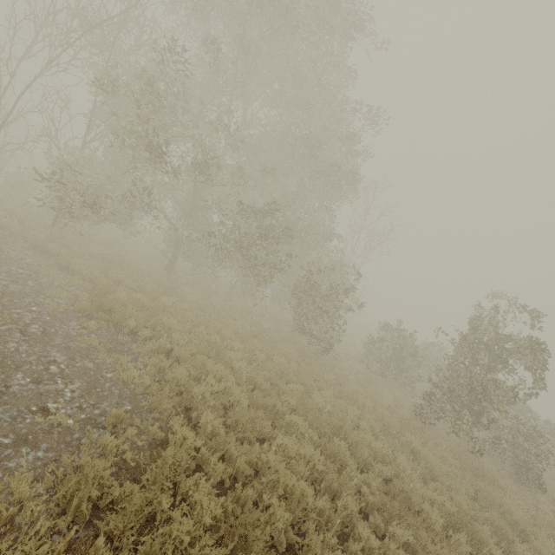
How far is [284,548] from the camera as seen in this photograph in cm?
422

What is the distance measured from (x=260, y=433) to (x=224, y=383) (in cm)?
151

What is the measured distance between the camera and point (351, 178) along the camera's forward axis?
1452 cm

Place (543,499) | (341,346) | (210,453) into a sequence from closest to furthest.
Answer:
(210,453) → (543,499) → (341,346)

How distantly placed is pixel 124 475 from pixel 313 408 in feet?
17.7

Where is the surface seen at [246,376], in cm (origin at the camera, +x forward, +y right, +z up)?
(853, -95, -305)

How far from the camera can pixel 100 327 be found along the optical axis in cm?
780

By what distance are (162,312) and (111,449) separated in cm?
620

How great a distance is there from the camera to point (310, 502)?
15.3ft

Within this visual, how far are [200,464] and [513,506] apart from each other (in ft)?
31.1

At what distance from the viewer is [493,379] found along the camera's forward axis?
10.5m

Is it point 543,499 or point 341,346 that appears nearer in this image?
point 543,499

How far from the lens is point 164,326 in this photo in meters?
9.08

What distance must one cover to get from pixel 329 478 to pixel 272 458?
146 cm

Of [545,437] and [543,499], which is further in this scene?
[545,437]

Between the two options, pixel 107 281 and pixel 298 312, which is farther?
pixel 298 312

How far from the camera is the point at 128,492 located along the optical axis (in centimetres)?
357

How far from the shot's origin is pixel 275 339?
43.3 feet

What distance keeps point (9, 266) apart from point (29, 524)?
845cm

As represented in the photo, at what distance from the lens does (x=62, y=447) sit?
13.8 ft

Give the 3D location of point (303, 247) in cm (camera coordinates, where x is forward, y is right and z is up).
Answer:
(1730, 165, 186)

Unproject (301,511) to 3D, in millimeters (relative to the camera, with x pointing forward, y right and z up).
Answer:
(5086, 437, -4283)

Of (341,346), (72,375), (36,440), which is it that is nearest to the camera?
(36,440)
